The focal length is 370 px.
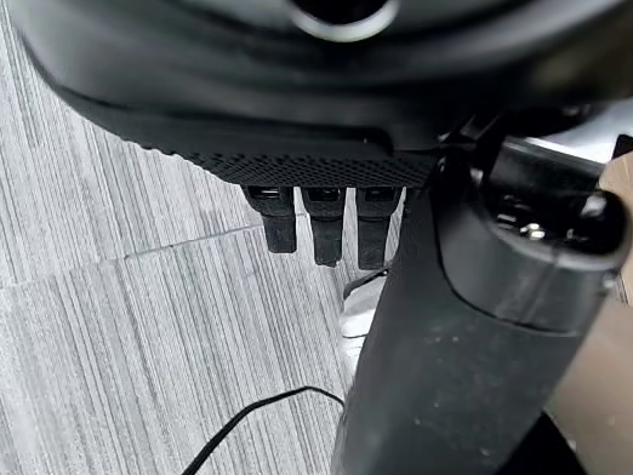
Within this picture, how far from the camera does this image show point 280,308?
25.25 inches

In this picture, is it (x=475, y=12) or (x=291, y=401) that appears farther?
(x=291, y=401)

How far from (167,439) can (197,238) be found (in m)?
0.341

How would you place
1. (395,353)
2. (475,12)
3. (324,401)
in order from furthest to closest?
(324,401) > (395,353) > (475,12)

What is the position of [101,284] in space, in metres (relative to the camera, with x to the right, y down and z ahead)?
(-0.361, 0.080, 0.672)

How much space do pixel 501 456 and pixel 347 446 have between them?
0.036 metres

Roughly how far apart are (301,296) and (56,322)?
0.414 meters

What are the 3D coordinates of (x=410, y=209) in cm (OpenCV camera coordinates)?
(1.8, -0.6, 6.9)

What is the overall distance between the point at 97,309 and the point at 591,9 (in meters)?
0.761

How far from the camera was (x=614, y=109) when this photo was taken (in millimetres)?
50

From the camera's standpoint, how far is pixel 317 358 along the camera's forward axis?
62.5cm

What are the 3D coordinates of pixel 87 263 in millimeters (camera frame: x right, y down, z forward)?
(-384, 45, 676)

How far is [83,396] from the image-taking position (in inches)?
26.04

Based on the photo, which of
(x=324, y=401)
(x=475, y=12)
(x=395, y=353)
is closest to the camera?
(x=475, y=12)

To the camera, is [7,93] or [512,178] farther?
[7,93]

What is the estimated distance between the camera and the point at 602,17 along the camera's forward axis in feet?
0.128

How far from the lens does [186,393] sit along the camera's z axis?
644 millimetres

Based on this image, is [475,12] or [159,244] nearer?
[475,12]

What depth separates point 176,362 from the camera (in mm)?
651

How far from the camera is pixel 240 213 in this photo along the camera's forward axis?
65.6cm

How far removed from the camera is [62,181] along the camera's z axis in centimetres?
68.8

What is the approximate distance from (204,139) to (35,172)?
30.65 inches

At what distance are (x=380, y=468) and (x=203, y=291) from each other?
2.019 feet
